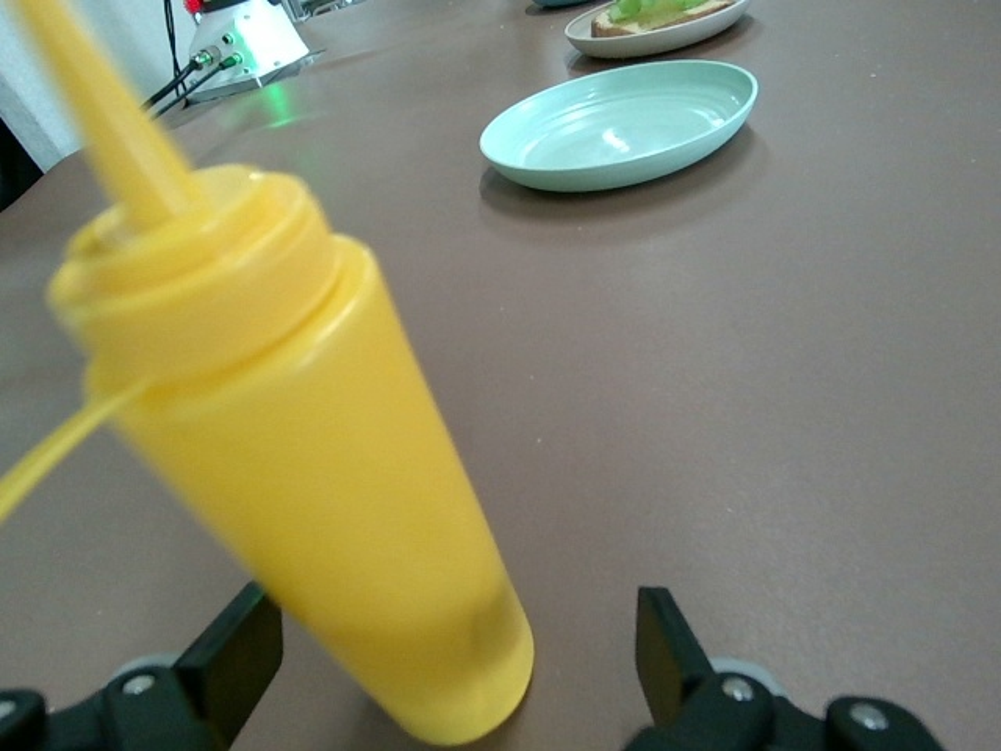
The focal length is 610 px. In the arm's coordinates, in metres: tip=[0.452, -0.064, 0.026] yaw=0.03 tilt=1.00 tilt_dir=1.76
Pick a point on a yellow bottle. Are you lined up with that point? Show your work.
Yellow bottle: pixel (313, 470)
Going straight down, the gripper lands at: (464, 598)
Offset right in the image ≈ 0.003 m
Offset up in the image ≈ -0.026 m (measured in the arm's xy plane; from this camera angle, the point appears above the landing spot)
Image right, in the arm's axes = (cos(yaw), sin(yaw)) = (cos(0.03), sin(0.03)) = (1.000, 0.030)
Image up, in the arm's axes = (-sin(yaw), cos(yaw)) = (-0.030, 1.000)
Move = offset right * image right + offset up * image up = 0.003 * (1.000, 0.030) + (-0.026) * (-0.030, 1.000) = (0.004, -0.026) m
Goal = tip + move = (0.452, -0.064) + (0.004, -0.026) = (0.456, -0.090) m
Length of the move = sqrt(0.004^2 + (-0.026)^2) = 0.026 m
Lined up (within 0.02 m)? 0.026 >= 0.02, so no
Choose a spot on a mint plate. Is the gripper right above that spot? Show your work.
Mint plate: pixel (626, 125)
Going straight down, the gripper lands at: (464, 598)
Offset right in the image ≈ 0.108 m
Offset up in the image ≈ 0.391 m
Image right, in the arm's axes = (cos(yaw), sin(yaw)) = (cos(0.03), sin(0.03)) = (1.000, 0.030)
Image up, in the arm's axes = (-sin(yaw), cos(yaw)) = (-0.030, 1.000)
Move = offset right * image right + offset up * image up = 0.108 * (1.000, 0.030) + 0.391 * (-0.030, 1.000) = (0.096, 0.394) m
Goal = tip + move = (0.452, -0.064) + (0.096, 0.394) = (0.548, 0.330) m
Length of the move = sqrt(0.096^2 + 0.394^2) = 0.406 m
Lined up (within 0.02 m)? 0.406 >= 0.02, so no
